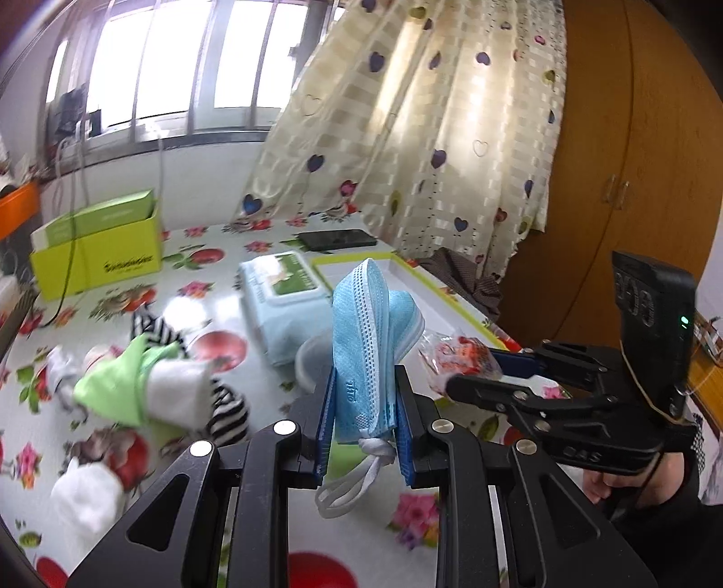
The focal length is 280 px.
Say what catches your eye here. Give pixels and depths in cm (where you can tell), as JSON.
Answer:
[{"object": "lime box", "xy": [99, 253]}, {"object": "dark phone", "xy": [336, 238], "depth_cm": 58.3}, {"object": "curtain", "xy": [420, 136], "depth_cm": 59.0}, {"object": "wooden wardrobe", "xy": [632, 158]}]

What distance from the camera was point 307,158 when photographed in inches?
20.84

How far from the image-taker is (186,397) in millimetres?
154

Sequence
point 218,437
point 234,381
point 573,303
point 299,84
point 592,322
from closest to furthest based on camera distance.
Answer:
1. point 218,437
2. point 234,381
3. point 299,84
4. point 592,322
5. point 573,303

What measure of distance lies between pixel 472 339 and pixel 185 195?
24.42 inches

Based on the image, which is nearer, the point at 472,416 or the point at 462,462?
the point at 462,462

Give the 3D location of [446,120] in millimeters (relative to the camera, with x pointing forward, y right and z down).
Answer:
(666, 258, -544)

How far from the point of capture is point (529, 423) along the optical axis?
108 mm

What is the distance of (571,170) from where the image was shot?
670 mm

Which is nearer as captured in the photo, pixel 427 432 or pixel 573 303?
pixel 427 432

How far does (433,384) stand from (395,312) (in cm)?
6.7

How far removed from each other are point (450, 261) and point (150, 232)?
0.734 meters

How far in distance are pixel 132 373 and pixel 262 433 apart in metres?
0.164

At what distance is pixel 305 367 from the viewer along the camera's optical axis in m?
0.210

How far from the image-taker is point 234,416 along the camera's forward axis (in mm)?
184

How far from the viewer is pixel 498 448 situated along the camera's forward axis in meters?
0.070

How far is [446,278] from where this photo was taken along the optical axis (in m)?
0.730

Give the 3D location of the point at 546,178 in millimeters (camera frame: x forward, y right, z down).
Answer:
(746, 666, -442)
